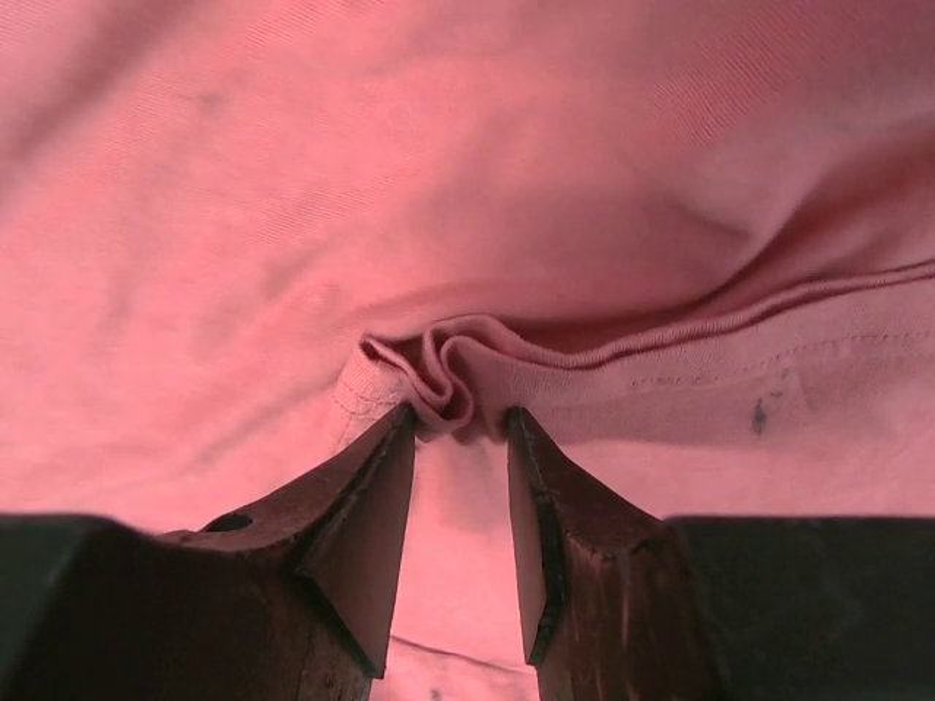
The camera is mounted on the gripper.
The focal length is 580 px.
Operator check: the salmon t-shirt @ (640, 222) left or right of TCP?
Horizontally, the salmon t-shirt @ (640, 222) is offset from the gripper to the right.
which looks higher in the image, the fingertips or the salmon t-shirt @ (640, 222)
The salmon t-shirt @ (640, 222) is higher in the image.
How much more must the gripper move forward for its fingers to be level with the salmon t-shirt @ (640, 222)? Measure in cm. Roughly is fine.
Ignoring sideways offset, the salmon t-shirt @ (640, 222) is ahead of the fingertips along the gripper's axis by 2 centimetres.
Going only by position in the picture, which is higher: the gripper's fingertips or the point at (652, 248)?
The point at (652, 248) is higher in the picture.
